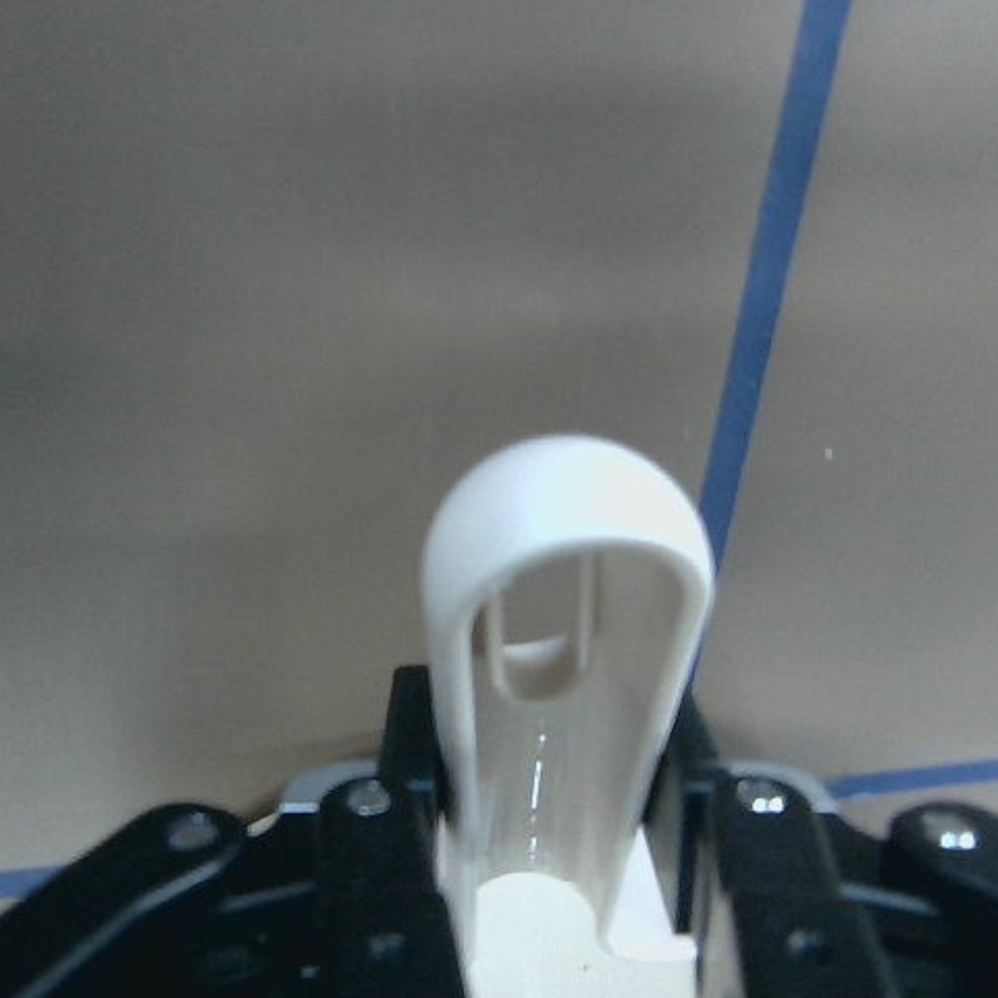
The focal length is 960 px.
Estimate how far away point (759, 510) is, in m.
0.246
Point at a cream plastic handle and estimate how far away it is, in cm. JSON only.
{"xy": [554, 722], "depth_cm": 16.0}
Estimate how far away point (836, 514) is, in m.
0.250
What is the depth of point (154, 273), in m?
0.195
